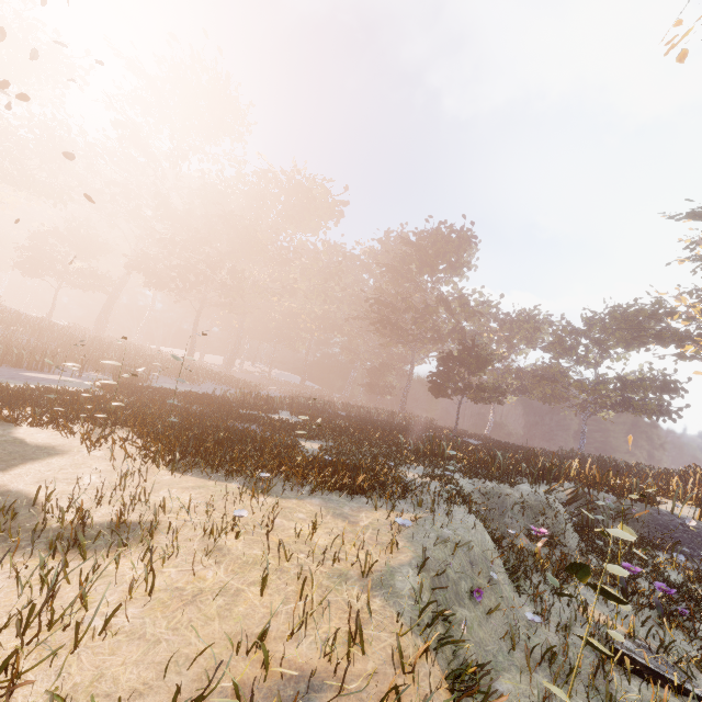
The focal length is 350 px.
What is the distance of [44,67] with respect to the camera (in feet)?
112

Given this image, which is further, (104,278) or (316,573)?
(104,278)

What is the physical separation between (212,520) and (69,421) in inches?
212

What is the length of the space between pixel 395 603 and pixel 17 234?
8047 centimetres

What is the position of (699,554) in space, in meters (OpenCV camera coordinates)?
(11.22, 6.55, 11.30)

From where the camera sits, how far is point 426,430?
29.5 m

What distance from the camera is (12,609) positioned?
3.09 meters

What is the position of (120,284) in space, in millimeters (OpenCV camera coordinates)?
(-32336, -9294, 49156)

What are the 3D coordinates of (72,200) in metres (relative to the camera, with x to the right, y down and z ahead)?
(-28.47, -15.44, 35.94)

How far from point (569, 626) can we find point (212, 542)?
558 cm

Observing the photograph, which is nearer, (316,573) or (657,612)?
(316,573)

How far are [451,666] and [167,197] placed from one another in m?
47.8

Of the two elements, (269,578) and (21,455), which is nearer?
(269,578)

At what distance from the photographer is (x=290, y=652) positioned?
9.80 feet

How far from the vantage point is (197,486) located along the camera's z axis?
20.5 ft

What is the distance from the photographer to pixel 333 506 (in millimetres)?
6320

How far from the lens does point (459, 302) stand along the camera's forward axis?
4312 cm

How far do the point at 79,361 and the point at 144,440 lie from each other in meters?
21.5

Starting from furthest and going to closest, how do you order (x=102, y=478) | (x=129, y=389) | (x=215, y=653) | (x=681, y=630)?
(x=129, y=389) > (x=681, y=630) > (x=102, y=478) > (x=215, y=653)

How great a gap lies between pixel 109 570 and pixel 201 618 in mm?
1359

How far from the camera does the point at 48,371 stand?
18.8 meters

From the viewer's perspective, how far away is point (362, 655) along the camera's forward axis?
120 inches

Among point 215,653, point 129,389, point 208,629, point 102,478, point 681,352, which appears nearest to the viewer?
point 215,653
